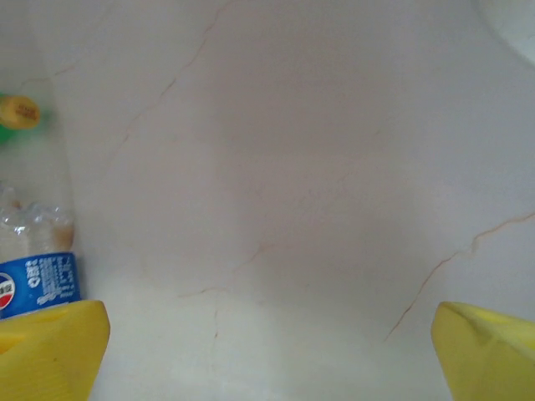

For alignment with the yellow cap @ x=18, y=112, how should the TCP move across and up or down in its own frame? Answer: You'd go 226 mm to the left and 12 mm up.
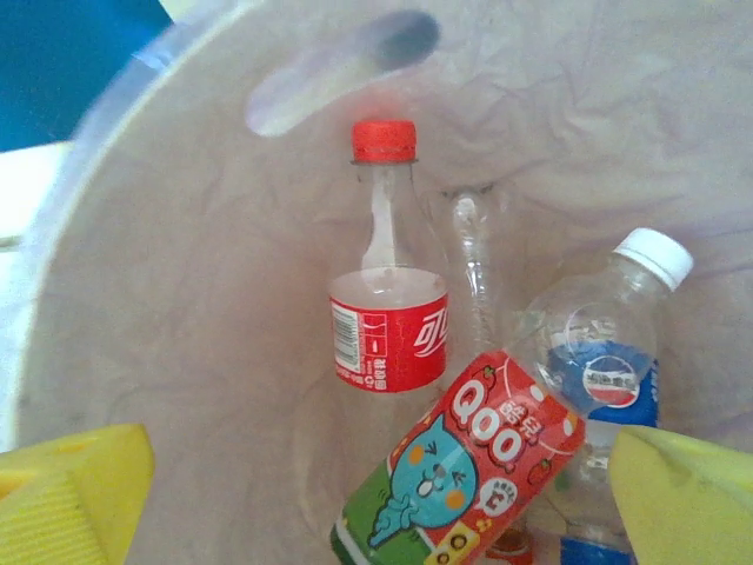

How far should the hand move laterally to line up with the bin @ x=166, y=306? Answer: It's 85 mm to the left.
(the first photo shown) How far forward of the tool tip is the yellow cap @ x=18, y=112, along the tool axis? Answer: Something like 226 mm.
